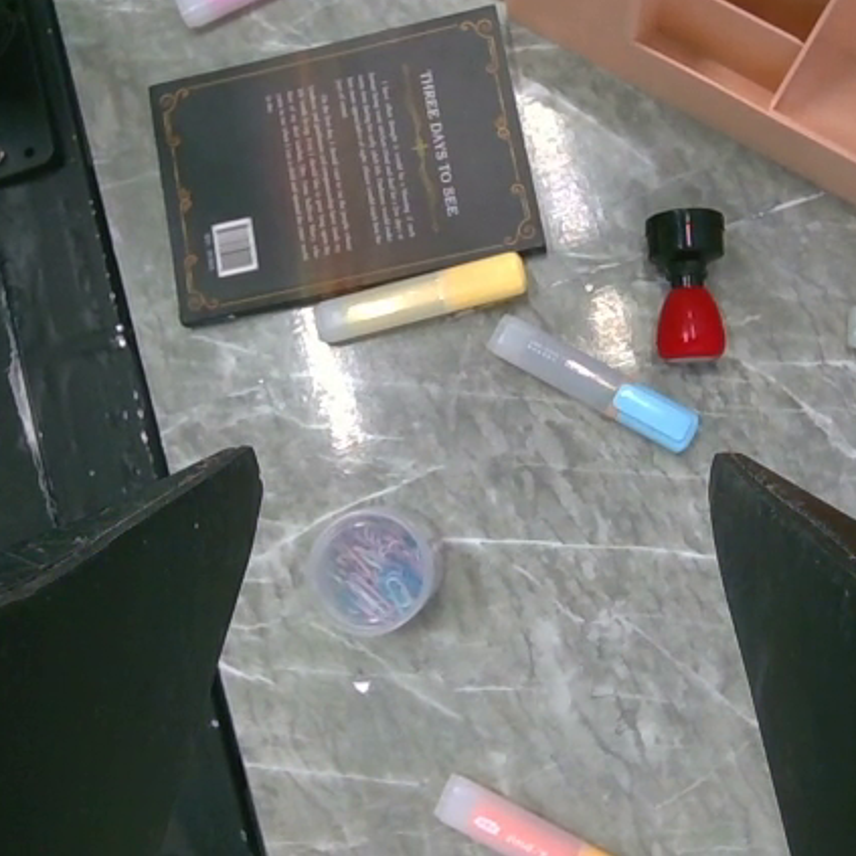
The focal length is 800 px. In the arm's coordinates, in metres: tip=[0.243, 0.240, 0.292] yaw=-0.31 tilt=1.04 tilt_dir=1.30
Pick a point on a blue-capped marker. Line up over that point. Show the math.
Blue-capped marker: at (529, 349)
Where the gripper would land: (540, 493)
Offset right in the picture ≈ -0.005 m
Offset up in the picture ≈ 0.076 m
Picture right, in the arm's axes = (cos(yaw), sin(yaw)) = (cos(-0.31), sin(-0.31)) = (0.952, -0.305)
Picture up, in the arm's axes = (-sin(yaw), cos(yaw)) = (0.305, 0.952)
Move = offset right * picture right + offset up * picture up = -0.005 * (0.952, -0.305) + 0.076 * (0.305, 0.952) = (0.018, 0.074) m
Goal = tip + move = (0.243, 0.240) + (0.018, 0.074) = (0.261, 0.314) m
Length of the move = sqrt(0.018^2 + 0.074^2) = 0.076 m
Lined up already (within 0.02 m)? 0.076 >= 0.02, so no
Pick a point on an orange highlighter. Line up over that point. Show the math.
Orange highlighter: at (498, 824)
Where the gripper would land: (540, 493)
Offset right in the picture ≈ -0.020 m
Offset up in the picture ≈ -0.163 m
Picture right, in the arm's axes = (cos(yaw), sin(yaw)) = (cos(-0.31), sin(-0.31)) = (0.952, -0.305)
Picture up, in the arm's axes = (-sin(yaw), cos(yaw)) = (0.305, 0.952)
Move = offset right * picture right + offset up * picture up = -0.020 * (0.952, -0.305) + (-0.163) * (0.305, 0.952) = (-0.069, -0.149) m
Goal = tip + move = (0.243, 0.240) + (-0.069, -0.149) = (0.174, 0.091) m
Length of the move = sqrt((-0.069)^2 + (-0.149)^2) = 0.164 m
Lined up already (within 0.02 m)? 0.164 >= 0.02, so no
